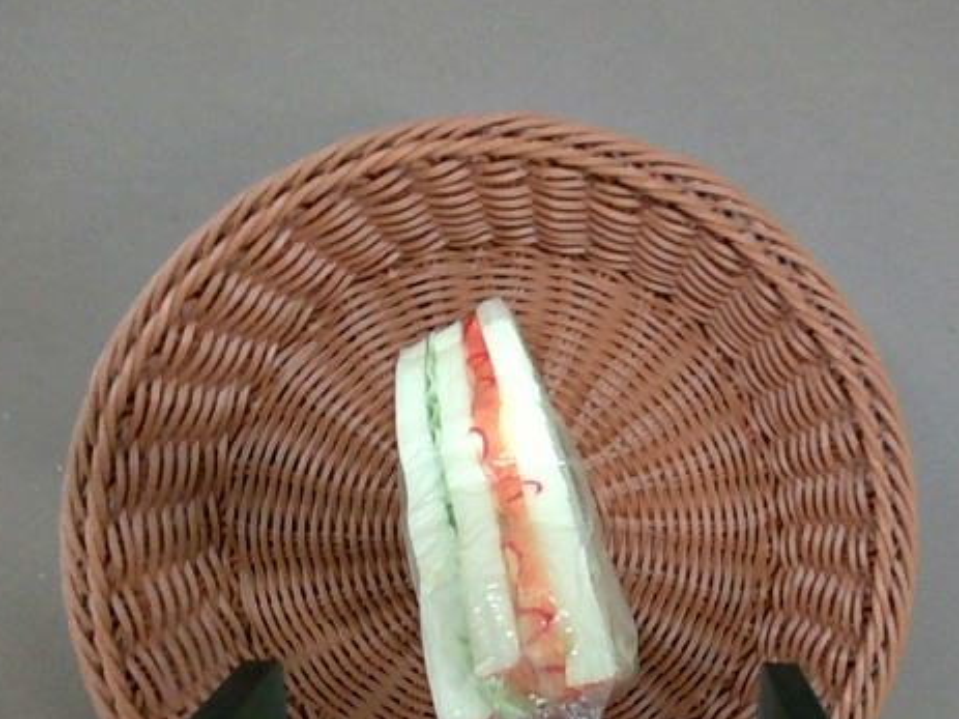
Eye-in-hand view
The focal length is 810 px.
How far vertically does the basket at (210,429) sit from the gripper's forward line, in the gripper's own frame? Looking through the wrist camera, the vertical separation between the gripper's forward line and the basket at (210,429) is 2.5 cm up.
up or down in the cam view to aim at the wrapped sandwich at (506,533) To aim directly at the wrapped sandwich at (506,533), the end effector must shift, in its own camera frame, up.
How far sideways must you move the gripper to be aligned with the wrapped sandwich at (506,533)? The left/right displacement of the wrapped sandwich at (506,533) relative to the tool tip is 1.0 cm to the left.
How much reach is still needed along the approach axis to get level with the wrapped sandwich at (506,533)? The approach depth from the fingertips to the wrapped sandwich at (506,533) is about 6.4 cm.
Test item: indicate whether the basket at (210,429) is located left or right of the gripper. From the hand's current position, the basket at (210,429) is to the left.
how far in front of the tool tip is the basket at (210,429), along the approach Along where the gripper points, the separation between its tips and the basket at (210,429) is 14.2 cm.
